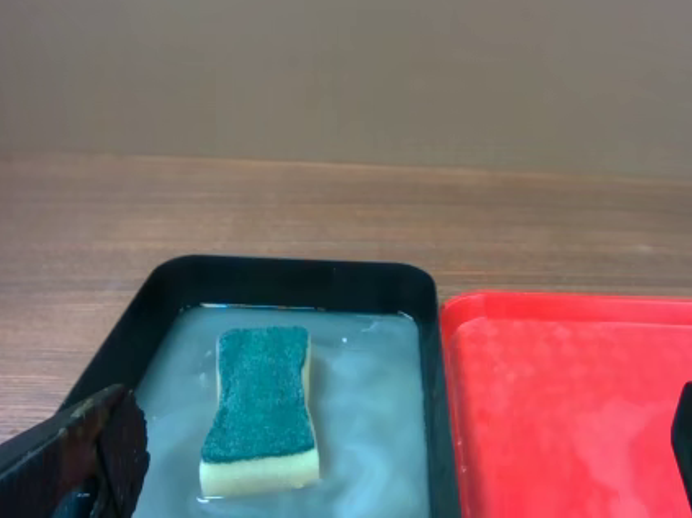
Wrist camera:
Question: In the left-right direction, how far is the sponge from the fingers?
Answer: 0.069 metres to the left

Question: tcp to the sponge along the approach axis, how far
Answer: 0.108 metres

